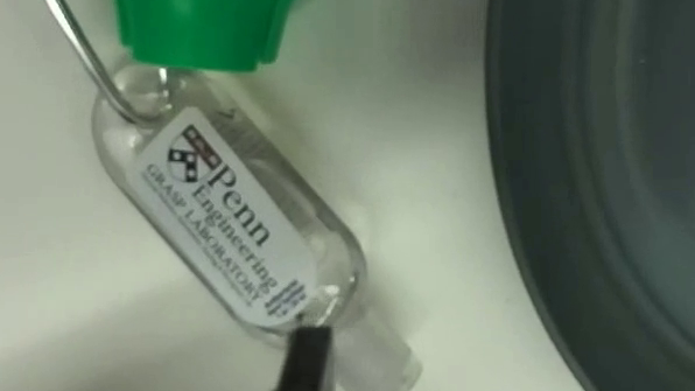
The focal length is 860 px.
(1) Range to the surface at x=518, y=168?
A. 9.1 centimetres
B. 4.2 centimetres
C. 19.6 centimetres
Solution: C.
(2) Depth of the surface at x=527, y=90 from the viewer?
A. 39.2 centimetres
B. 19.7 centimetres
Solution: B.
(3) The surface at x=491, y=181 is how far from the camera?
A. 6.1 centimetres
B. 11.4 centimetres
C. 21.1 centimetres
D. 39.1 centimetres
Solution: C.
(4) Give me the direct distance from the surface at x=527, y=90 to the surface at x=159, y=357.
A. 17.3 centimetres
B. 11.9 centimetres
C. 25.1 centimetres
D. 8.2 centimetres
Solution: B.
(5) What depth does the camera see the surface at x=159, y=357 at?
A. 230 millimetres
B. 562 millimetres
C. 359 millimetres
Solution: A.
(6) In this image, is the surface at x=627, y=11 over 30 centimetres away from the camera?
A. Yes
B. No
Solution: B.
